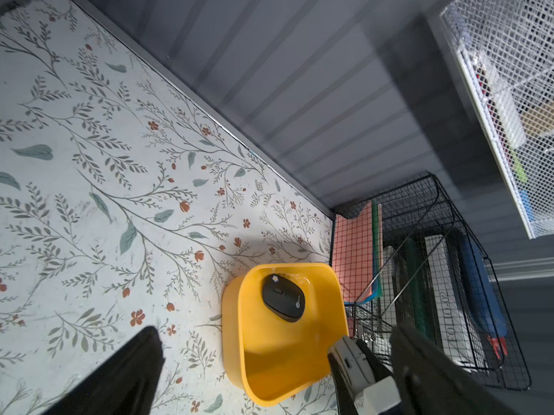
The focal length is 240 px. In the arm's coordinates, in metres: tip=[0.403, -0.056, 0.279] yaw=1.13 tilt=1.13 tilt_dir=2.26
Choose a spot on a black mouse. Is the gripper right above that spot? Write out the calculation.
Black mouse: pixel (282, 294)
Spot straight below the gripper: (120, 338)
Error right in the picture ≈ 0.228 m
Error up in the picture ≈ 0.061 m
Picture right, in the arm's axes = (cos(yaw), sin(yaw)) = (cos(1.13), sin(1.13)) = (0.427, 0.904)
Picture up, in the arm's axes = (-sin(yaw), cos(yaw)) = (-0.904, 0.427)
Move = error right * picture right + error up * picture up = 0.228 * (0.427, 0.904) + 0.061 * (-0.904, 0.427) = (0.042, 0.232) m
New position = tip + move = (0.403, -0.056) + (0.042, 0.232) = (0.445, 0.176) m
Length of the move = sqrt(0.042^2 + 0.232^2) = 0.236 m
Lined up (within 0.02 m)? 0.236 >= 0.02, so no
